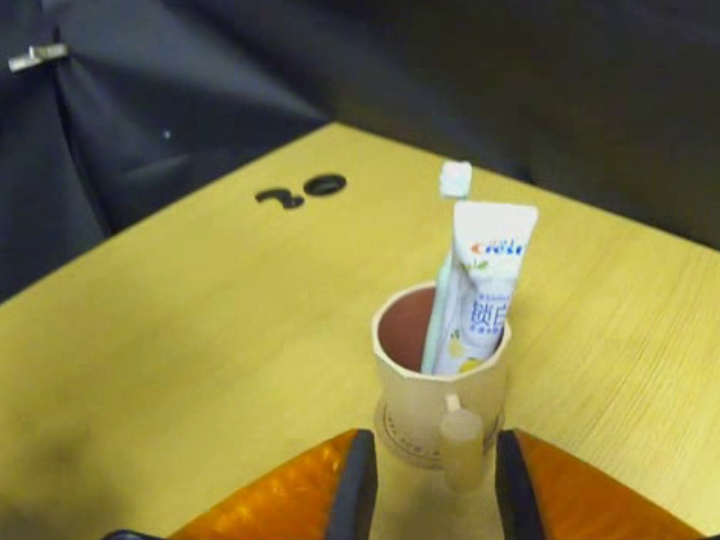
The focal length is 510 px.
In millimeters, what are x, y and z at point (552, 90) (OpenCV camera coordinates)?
(180, -192, 413)

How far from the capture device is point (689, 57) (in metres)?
0.291

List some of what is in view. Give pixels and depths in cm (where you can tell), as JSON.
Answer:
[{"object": "toothbrush", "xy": [450, 192]}, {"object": "toothpaste tube", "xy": [483, 281]}, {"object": "round coaster", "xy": [397, 445], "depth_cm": 32.6}, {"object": "beige cup", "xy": [432, 386], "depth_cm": 24.3}]

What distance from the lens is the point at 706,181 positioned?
371 millimetres

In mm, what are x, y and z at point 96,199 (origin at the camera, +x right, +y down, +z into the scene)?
(-558, -147, 923)

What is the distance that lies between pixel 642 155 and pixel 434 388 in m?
0.338

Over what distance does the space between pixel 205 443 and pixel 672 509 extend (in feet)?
1.130

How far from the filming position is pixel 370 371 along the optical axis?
39.8 centimetres

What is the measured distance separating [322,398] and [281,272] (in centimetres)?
18.1

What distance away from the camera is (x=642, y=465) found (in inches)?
11.13

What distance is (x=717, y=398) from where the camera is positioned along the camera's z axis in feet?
1.000

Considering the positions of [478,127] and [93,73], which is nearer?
[478,127]

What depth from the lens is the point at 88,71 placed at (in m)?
0.769

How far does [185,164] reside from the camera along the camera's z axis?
2.985 feet

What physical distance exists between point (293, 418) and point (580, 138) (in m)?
0.395

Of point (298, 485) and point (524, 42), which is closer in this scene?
point (298, 485)

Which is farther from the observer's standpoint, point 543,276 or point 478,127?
point 478,127

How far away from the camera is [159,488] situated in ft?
1.073
